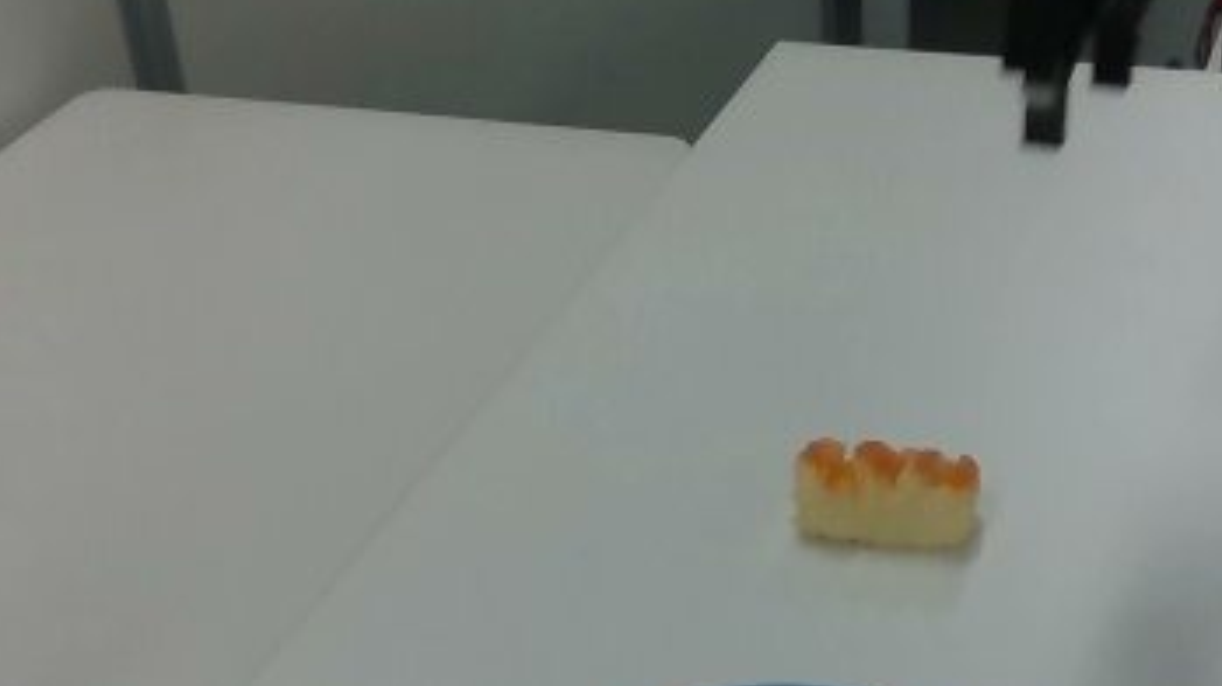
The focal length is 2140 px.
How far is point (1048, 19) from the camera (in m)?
1.027
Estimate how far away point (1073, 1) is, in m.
1.062
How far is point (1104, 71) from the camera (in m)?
1.149
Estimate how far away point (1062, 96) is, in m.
1.068
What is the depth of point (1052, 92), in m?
1.062
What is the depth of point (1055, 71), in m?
1.041
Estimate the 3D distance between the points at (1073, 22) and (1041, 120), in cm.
4.9
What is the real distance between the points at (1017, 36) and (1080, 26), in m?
0.035
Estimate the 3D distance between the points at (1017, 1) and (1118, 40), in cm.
12.7
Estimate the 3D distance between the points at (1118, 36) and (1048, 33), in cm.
12.3
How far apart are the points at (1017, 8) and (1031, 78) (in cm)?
4.1
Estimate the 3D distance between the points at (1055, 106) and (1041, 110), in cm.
0.8
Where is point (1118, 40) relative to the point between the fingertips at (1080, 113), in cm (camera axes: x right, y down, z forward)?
2.3, -4.2, 1.4
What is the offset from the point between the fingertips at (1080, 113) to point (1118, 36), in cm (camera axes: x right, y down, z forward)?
2.3, -4.4, 1.3
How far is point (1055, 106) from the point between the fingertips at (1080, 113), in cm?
5.5
